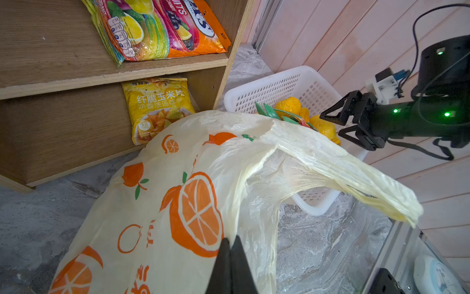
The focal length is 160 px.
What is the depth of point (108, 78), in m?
0.176
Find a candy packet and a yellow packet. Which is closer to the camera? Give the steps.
Candy packet: pixel (163, 27), depth ≈ 19.0 cm
Yellow packet: pixel (158, 109), depth ≈ 32.8 cm
Depths: 19.0 < 32.8
Closer to the camera: candy packet
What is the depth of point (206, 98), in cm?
34.6
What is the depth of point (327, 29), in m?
0.497
